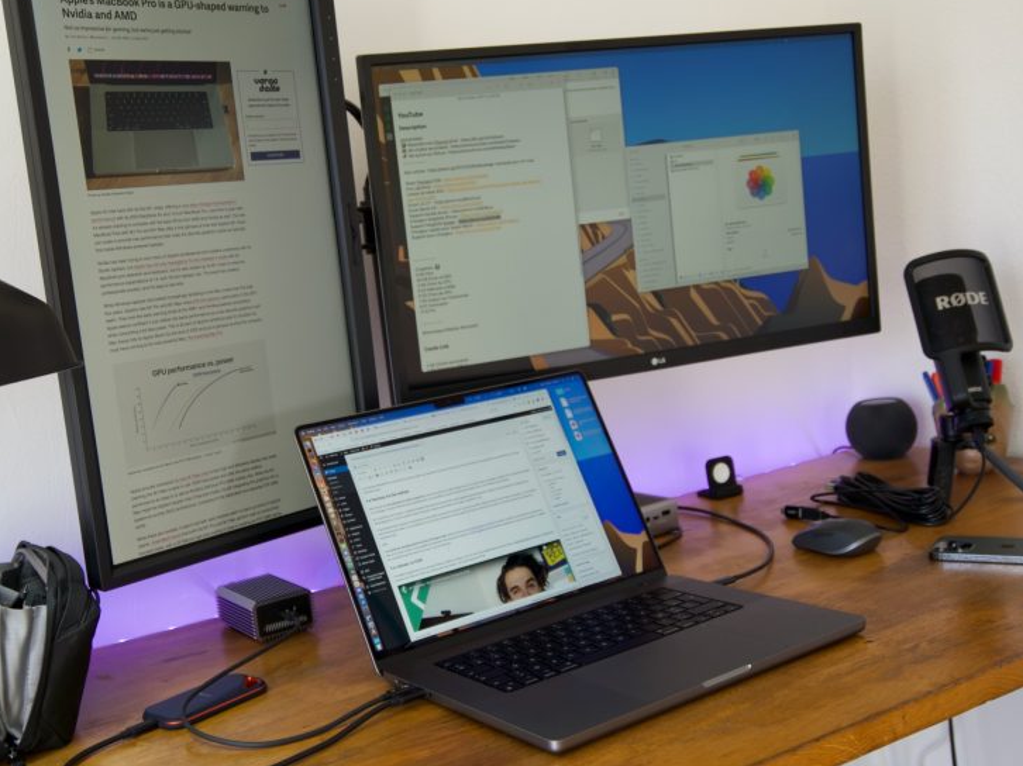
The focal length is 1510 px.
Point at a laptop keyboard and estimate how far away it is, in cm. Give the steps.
Location: (582, 638)
Endpoints: (438, 663), (733, 606)
Span in pixels = √((733 − 438)² + (663 − 606)²) = 300 px
Real span ≈ 22.2 cm
Distance = focal length × real span / span in pixels = 1510 × 22.2 / 300 = 111.7 cm
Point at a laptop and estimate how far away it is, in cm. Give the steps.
Location: (531, 569)
Endpoints: (299, 445), (743, 677)
Span in pixels = √((743 − 299)² + (677 − 445)²) = 501 px
Real span ≈ 38.1 cm
Distance = focal length × real span / span in pixels = 1510 × 38.1 / 501 = 114.8 cm
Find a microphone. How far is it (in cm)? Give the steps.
Location: (958, 352)
Endpoints: (950, 249), (964, 500)
Span in pixels = √((964 − 950)² + (500 − 249)²) = 251 px
Real span ≈ 24.0 cm
Distance = focal length × real span / span in pixels = 1510 × 24.0 / 251 = 144.4 cm
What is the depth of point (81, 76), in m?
1.108
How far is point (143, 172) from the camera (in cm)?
114.1
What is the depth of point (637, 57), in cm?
136.6
